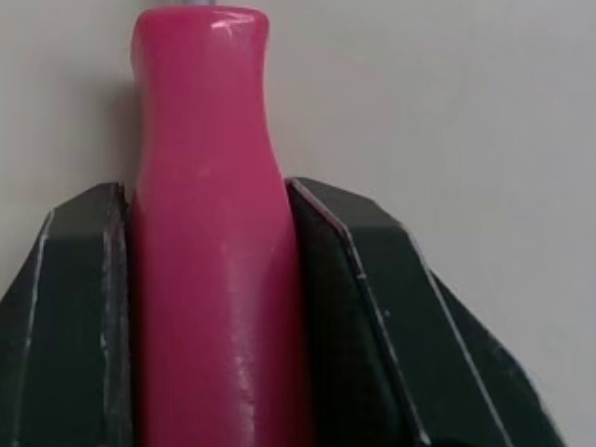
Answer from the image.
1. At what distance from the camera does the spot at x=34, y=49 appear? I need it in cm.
Somewhere near 9.8cm.
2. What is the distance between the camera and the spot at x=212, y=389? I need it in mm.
That's 73mm.
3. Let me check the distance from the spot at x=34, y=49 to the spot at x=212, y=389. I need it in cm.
About 5.5cm, straight-line.
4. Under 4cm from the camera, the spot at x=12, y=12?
No.
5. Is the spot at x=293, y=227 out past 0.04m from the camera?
Yes.
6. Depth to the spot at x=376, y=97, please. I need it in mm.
The depth is 106mm.
